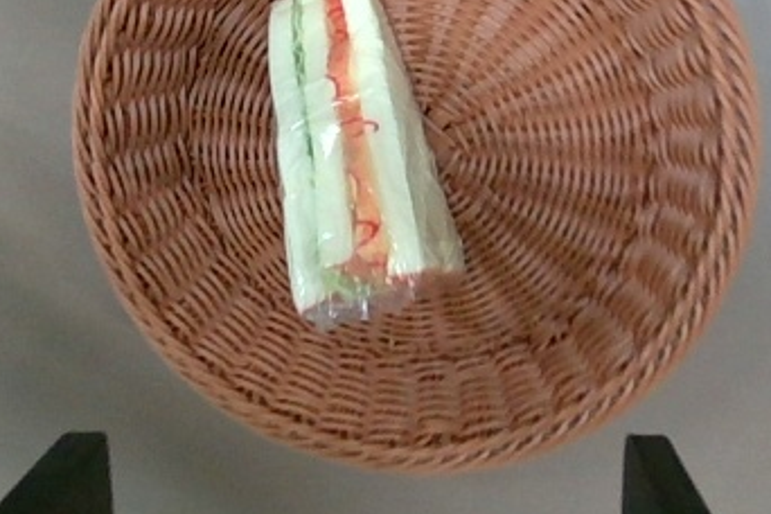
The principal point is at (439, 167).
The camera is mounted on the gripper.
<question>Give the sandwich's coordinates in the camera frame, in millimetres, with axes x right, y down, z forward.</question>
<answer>(-34, -5, 330)</answer>
